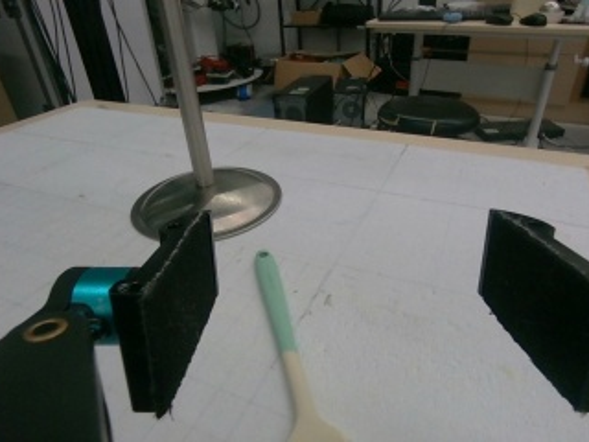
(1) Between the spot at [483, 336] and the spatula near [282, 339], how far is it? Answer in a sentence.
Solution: The spatula near [282, 339] and the spot at [483, 336] are 0.123 m apart.
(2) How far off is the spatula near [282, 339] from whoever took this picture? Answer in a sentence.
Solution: The spatula near [282, 339] is at a depth of 0.248 m.
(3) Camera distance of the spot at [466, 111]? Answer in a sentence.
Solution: The distance between the camera and the spot at [466, 111] comes out to 1.212 m.
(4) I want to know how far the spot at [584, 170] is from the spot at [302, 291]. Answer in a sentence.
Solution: Taking depth into account, the spot at [584, 170] and the spot at [302, 291] are 0.348 m apart.
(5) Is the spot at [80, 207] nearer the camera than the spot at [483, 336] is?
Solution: No
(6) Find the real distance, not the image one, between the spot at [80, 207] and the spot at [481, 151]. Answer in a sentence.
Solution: The distance of the spot at [80, 207] from the spot at [481, 151] is about 0.450 m.
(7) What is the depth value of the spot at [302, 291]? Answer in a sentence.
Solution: The distance from the camera to the spot at [302, 291] is 0.285 m.
